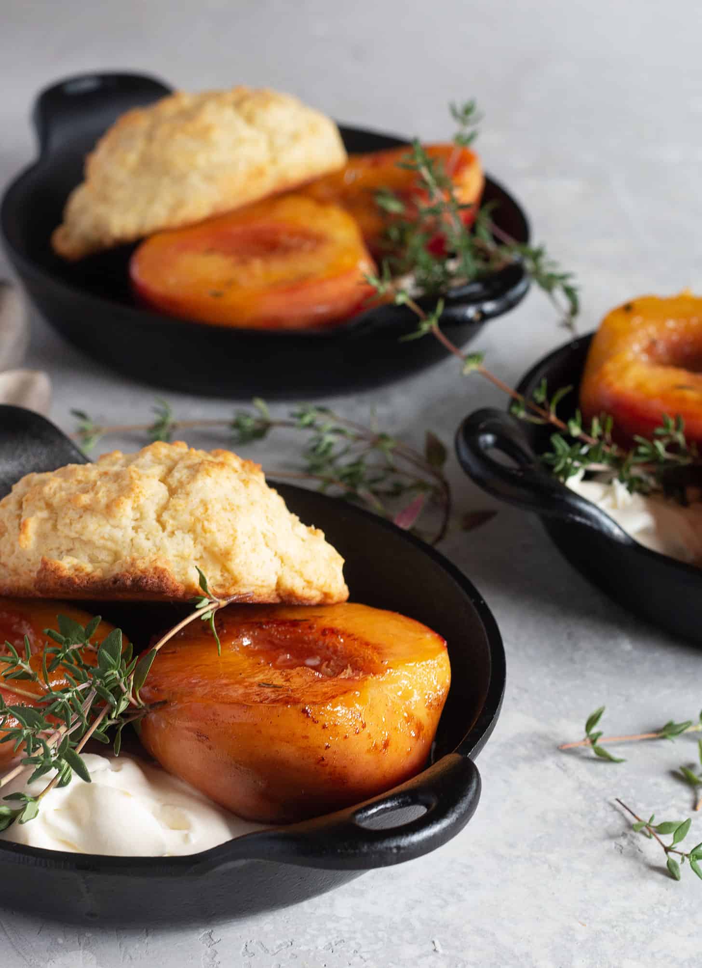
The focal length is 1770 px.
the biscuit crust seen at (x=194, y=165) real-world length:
9.1 cm.
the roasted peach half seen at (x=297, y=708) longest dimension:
6.0 cm.
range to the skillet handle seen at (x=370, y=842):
31.3 cm.
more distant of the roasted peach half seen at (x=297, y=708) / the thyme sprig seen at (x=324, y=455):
The thyme sprig.
